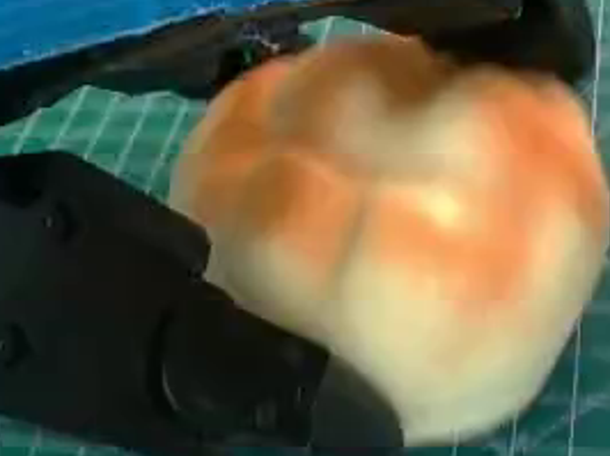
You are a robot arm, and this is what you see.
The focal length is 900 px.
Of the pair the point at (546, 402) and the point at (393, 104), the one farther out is the point at (546, 402).
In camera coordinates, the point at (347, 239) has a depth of 5.0 inches.
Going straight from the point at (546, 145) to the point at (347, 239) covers 1.3 inches.
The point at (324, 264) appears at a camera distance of 5.0 inches.
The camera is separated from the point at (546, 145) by 5.2 inches.
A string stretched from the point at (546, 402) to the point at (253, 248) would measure 2.4 inches.
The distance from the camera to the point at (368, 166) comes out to 5.1 inches.
